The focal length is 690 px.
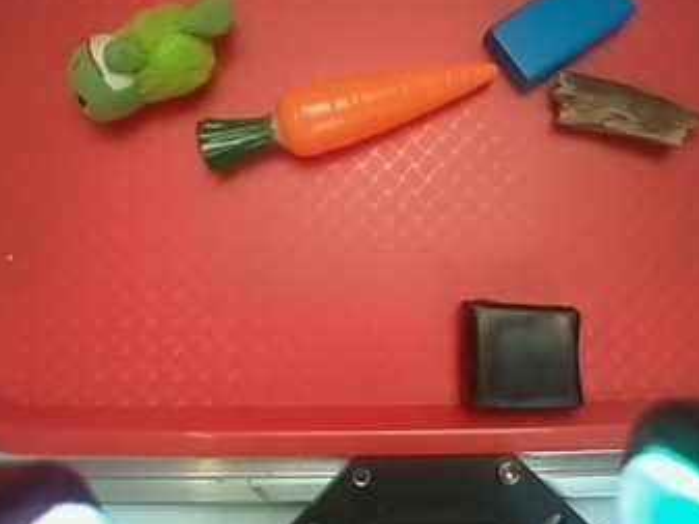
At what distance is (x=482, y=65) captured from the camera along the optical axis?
28.4cm

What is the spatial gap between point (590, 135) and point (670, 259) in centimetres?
6.4

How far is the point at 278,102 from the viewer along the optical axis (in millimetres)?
276

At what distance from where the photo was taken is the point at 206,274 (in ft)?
0.950

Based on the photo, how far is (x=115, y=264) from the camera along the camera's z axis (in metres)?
0.291

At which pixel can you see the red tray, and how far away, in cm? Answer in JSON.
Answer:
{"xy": [266, 315], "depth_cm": 28.7}

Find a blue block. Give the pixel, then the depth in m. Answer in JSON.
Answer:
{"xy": [558, 21], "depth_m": 0.286}

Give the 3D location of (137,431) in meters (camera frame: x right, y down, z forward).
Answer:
(-0.084, 0.067, 0.272)

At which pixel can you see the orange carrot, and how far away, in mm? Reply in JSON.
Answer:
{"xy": [351, 112], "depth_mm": 274}

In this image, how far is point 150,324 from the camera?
28.8 centimetres

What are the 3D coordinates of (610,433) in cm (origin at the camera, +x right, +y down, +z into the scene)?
(10.4, 6.9, 26.7)

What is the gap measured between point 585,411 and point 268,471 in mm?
132

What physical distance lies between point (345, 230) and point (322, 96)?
0.056m

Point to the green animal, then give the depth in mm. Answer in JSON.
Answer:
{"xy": [148, 56], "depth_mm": 265}

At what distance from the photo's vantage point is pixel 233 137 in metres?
0.273

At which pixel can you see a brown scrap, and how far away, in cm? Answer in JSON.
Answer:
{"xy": [625, 108], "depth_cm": 27.9}

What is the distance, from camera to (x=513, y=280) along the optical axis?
0.286m

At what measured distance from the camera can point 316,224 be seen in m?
0.290

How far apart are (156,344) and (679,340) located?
220 millimetres

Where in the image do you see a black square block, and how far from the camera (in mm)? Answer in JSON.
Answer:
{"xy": [525, 355], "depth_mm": 263}
